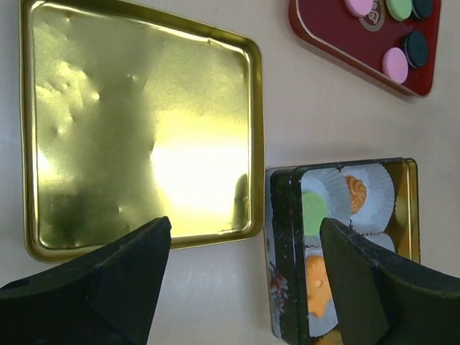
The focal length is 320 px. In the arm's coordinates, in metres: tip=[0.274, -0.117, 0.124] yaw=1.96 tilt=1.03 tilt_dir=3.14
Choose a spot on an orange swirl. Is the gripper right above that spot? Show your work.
Orange swirl: at (357, 188)
Where the gripper would land: (171, 213)
Gap right in the picture ≈ 0.197 m
Gap up in the picture ≈ 0.021 m
Picture right, in the arm's axes = (cos(yaw), sin(yaw)) = (cos(1.96), sin(1.96)) = (-0.379, 0.925)
Picture up, in the arm's axes = (-sin(yaw), cos(yaw)) = (-0.925, -0.379)
Move = gap right × picture right + gap up × picture up = 0.197 × (-0.379, 0.925) + 0.021 × (-0.925, -0.379) = (-0.094, 0.174) m
New position = tip + move = (0.274, -0.117) + (-0.094, 0.174) = (0.180, 0.057) m
Distance to move = √((-0.094)² + 0.174²) = 0.198 m
Lined up (within 0.02 m)? 0.198 ≥ 0.02, so no
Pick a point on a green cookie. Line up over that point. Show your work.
Green cookie: at (315, 209)
Where the gripper would land: (171, 213)
Gap right in the picture ≈ 0.137 m
Gap up in the picture ≈ 0.000 m
Picture right, in the arm's axes = (cos(yaw), sin(yaw)) = (cos(1.96), sin(1.96)) = (-0.379, 0.925)
Picture up, in the arm's axes = (-sin(yaw), cos(yaw)) = (-0.925, -0.379)
Move = gap right × picture right + gap up × picture up = 0.137 × (-0.379, 0.925) + 0.000 × (-0.925, -0.379) = (-0.052, 0.127) m
New position = tip + move = (0.274, -0.117) + (-0.052, 0.127) = (0.222, 0.010) m
Distance to move = √((-0.052)² + 0.127²) = 0.137 m
Lined up before the move (within 0.02 m)? 0.137 ≥ 0.02, so no
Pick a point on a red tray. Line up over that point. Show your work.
Red tray: at (320, 17)
Where the gripper would land: (171, 213)
Gap right in the picture ≈ 0.150 m
Gap up in the picture ≈ 0.198 m
Picture right, in the arm's axes = (cos(yaw), sin(yaw)) = (cos(1.96), sin(1.96)) = (-0.379, 0.925)
Picture up, in the arm's axes = (-sin(yaw), cos(yaw)) = (-0.925, -0.379)
Move = gap right × picture right + gap up × picture up = 0.150 × (-0.379, 0.925) + 0.198 × (-0.925, -0.379) = (-0.240, 0.064) m
New position = tip + move = (0.274, -0.117) + (-0.240, 0.064) = (0.034, -0.053) m
Distance to move = √((-0.240)² + 0.064²) = 0.248 m
Lined up before the move (within 0.02 m)? 0.248 ≥ 0.02, so no
